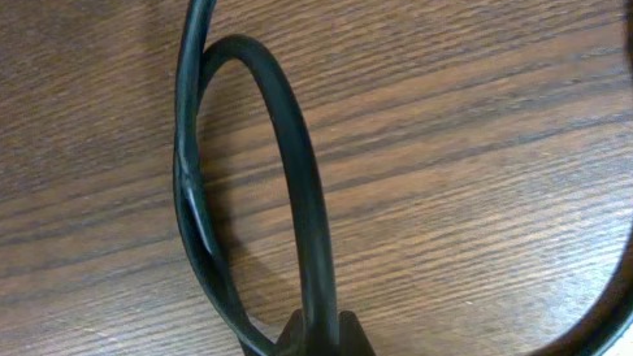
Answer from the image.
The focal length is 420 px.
Compare the depth of the spot at (436, 101) and the spot at (169, 257). Which is farther? -> the spot at (169, 257)
What's the as-the-crow-flies distance from the spot at (243, 187) to the spot at (584, 133)? A rough figure will do. -> 107 millimetres
What's the distance to the spot at (584, 133) from the camera position? A rough figure will do. -> 122 millimetres
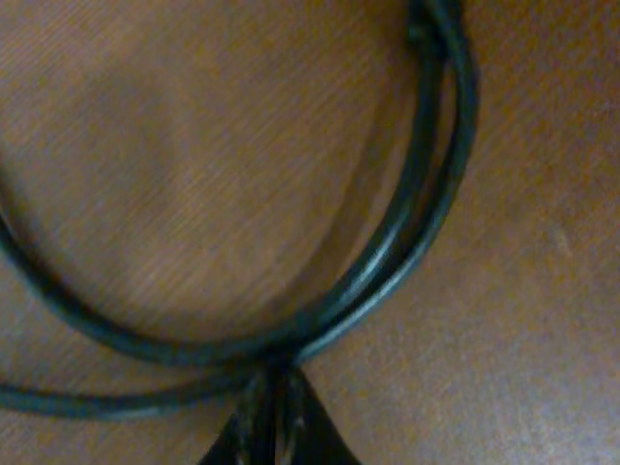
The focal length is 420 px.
Compare the depth of the spot at (142, 83) and the spot at (452, 230). Which is farther? -> the spot at (142, 83)
What's the as-the-crow-flies distance from the spot at (142, 83) to the spot at (552, 366)? A rough figure will do. -> 140 millimetres
What's the distance to the spot at (7, 288) from the camera position? A rough figure will do. -> 117 millimetres
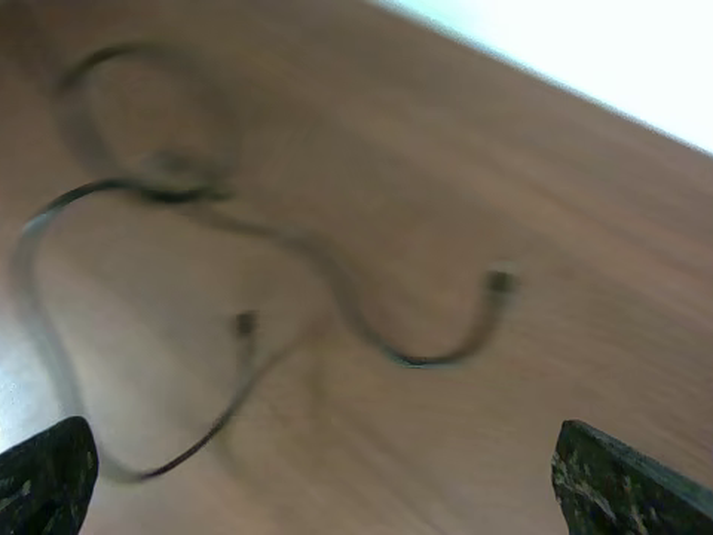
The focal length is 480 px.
Compare the depth of the spot at (664, 379) and the spot at (484, 182). Which is farther? -> the spot at (484, 182)
What's the as-the-crow-flies distance from the spot at (115, 479) to the spot at (272, 434)? A rough figure will do. -> 142 millimetres
What's the distance to the spot at (184, 226) from the camera position? A rough figure will do. -> 471 millimetres
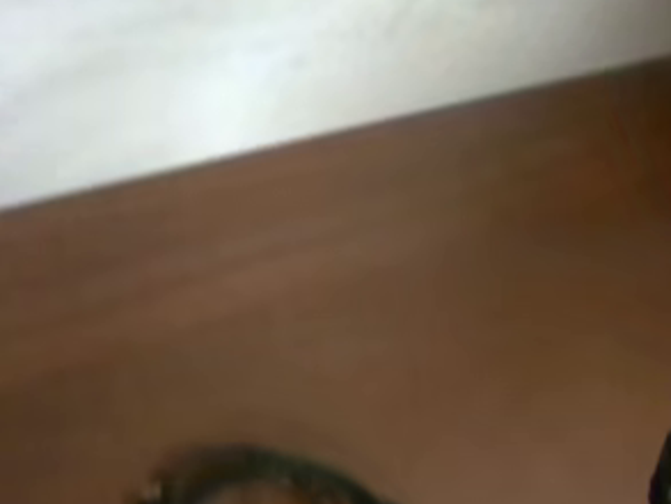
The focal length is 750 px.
What's the as-the-crow-flies distance from the spot at (294, 457) to the spot at (308, 172)? A rough figure will do. -> 267 millimetres
What's the distance to the spot at (562, 422) from the camera position? A rough figure will do. -> 582 millimetres
